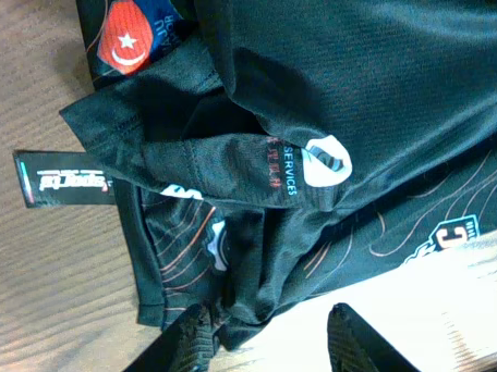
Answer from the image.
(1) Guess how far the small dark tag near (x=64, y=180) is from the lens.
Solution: 0.184 m
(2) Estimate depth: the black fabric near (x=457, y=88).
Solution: 0.157 m
